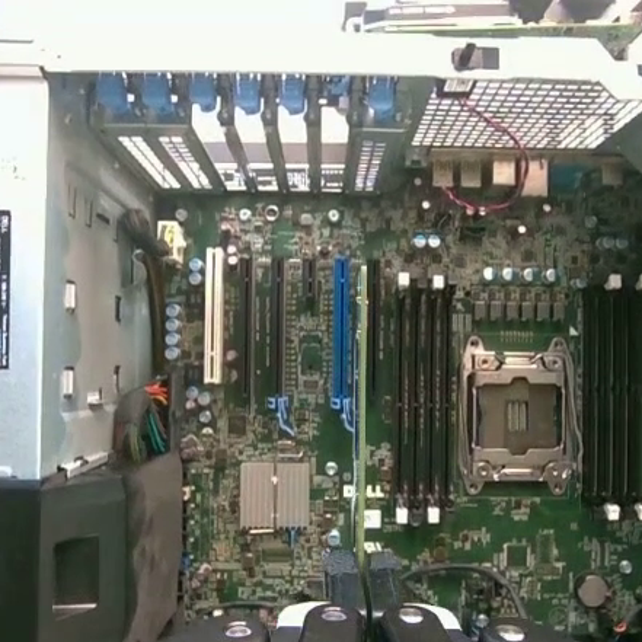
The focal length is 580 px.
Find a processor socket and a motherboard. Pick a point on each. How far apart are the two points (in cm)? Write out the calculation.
Processor socket: at (514, 406), depth ≈ 37.3 cm
Motherboard: at (398, 392), depth ≈ 37.2 cm
Gap in the image plane ≈ 7.7 cm
Depth gap = 37.3 - 37.2 = 0.1 cm
Straight-line distance = sqrt(gap in the image plane^2 + depth gap^2) = sqrt(7.7^2 + 0.1^2) = 7.7 cm
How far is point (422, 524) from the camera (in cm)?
37.3
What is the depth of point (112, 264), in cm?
30.6
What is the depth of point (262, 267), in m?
0.38
